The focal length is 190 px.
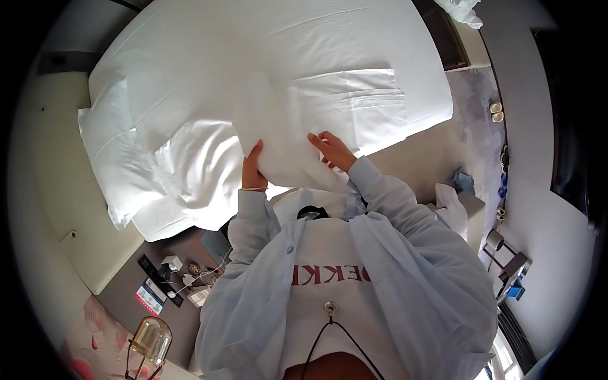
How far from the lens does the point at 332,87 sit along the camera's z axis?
2.116ft

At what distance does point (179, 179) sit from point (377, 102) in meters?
0.90

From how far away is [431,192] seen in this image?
53.50 inches

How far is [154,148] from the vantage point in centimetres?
67.4

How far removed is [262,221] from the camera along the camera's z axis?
0.40 meters

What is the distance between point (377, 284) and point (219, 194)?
72.6cm

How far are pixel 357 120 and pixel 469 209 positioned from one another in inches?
40.45

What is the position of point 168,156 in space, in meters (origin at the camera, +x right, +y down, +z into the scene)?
(-0.610, -0.133, 0.702)

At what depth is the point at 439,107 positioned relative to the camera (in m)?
0.68

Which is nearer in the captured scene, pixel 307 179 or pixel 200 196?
pixel 307 179

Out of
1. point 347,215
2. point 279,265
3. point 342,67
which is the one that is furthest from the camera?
point 342,67

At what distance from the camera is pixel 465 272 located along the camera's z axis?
6.19 inches

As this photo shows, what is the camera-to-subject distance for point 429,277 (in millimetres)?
163

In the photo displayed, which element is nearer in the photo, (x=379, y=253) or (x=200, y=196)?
(x=379, y=253)

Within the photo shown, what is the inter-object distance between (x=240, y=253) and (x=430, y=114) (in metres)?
0.89

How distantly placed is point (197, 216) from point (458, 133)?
1.99m

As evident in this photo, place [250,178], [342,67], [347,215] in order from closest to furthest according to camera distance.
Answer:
[250,178]
[347,215]
[342,67]

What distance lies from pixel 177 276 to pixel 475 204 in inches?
83.29

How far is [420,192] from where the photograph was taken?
1342mm

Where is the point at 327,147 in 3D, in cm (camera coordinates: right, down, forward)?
(4.8, -8.3, 41.3)

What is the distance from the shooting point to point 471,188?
1298mm

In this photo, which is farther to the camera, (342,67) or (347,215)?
(342,67)

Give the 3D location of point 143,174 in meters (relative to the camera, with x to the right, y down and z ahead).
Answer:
(-0.714, -0.054, 0.632)
